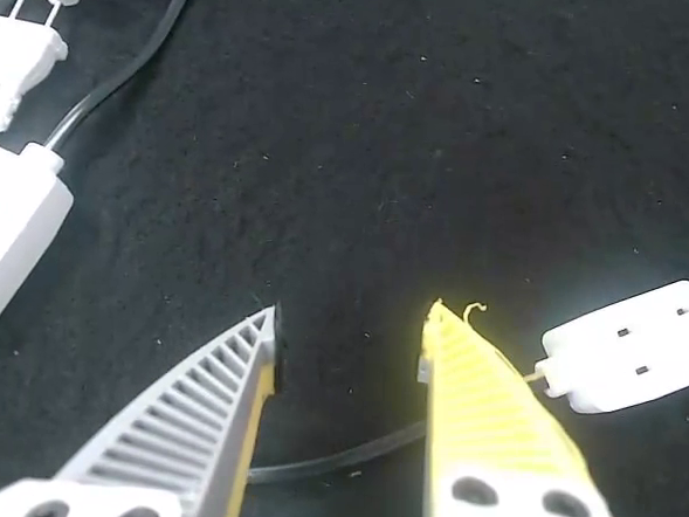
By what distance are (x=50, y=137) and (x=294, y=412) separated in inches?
4.62

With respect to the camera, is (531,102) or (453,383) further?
(531,102)

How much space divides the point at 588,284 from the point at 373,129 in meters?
0.094

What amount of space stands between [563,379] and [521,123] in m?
0.100

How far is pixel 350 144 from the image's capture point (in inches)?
7.66

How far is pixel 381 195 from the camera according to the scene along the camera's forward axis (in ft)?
0.619

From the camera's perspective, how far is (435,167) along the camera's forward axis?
0.642ft

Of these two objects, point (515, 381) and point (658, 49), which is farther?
point (658, 49)

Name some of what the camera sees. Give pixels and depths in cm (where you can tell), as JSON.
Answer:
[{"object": "white socket block", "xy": [12, 234], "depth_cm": 14.8}, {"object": "loose two-prong plug", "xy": [18, 59], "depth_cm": 17.6}, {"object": "black cable", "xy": [336, 460]}]

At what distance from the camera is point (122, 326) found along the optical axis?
6.34 inches

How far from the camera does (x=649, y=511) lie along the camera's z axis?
162 mm

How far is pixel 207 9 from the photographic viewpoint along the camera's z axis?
0.684 feet

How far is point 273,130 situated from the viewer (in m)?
0.193

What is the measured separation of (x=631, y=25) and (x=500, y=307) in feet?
0.494

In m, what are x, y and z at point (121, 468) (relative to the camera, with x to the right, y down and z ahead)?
(-0.034, 0.032, 0.082)

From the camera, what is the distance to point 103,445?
87 mm

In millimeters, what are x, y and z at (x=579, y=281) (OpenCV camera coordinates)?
(81, 8, 187)

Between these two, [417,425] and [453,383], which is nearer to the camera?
[453,383]
